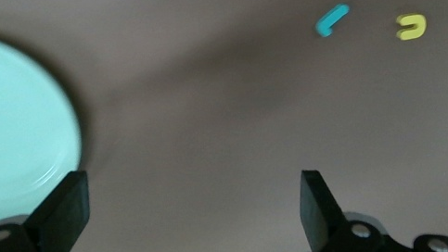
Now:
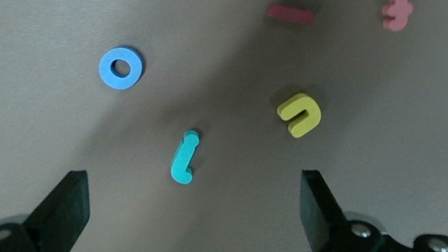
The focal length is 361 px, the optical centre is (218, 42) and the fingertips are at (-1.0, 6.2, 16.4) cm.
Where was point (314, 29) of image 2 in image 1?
out of view
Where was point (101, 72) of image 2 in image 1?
out of view
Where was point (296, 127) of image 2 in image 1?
[404, 32]
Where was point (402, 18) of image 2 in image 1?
out of view
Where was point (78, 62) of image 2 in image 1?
out of view
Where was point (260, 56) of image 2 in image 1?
out of view
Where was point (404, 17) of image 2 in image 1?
out of view
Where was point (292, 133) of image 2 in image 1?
[400, 36]
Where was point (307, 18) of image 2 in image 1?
out of view
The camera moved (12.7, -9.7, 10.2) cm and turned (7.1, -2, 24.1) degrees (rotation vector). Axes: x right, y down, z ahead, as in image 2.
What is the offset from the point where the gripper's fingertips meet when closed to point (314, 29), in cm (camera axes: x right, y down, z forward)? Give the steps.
Match in image 1: out of view, so can't triangulate
Depth by eye ≈ 23.0 cm
Right of the camera = (x - centre x) · depth / focal length = (314 - 218) · 23.0 / 361 = 6.1 cm
Down from the camera = (y - centre y) · depth / focal length = (29 - 42) · 23.0 / 361 = -0.8 cm
Offset = (right, down, depth) - fingertips = (6.1, -0.8, 23.0) - (-1.0, 6.2, 16.4) = (7.1, -7.0, 6.6) cm
Between the fingers? no
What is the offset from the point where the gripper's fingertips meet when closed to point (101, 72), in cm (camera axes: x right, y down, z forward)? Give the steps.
Match in image 1: out of view, so can't triangulate
Depth by eye ≈ 20.8 cm
Right of the camera = (x - centre x) · depth / focal length = (101 - 218) · 20.8 / 361 = -6.7 cm
Down from the camera = (y - centre y) · depth / focal length = (72 - 42) · 20.8 / 361 = 1.7 cm
Offset = (right, down, depth) - fingertips = (-6.7, 1.7, 20.8) - (-1.0, 6.2, 16.4) = (-5.7, -4.5, 4.4) cm
Between the fingers? no
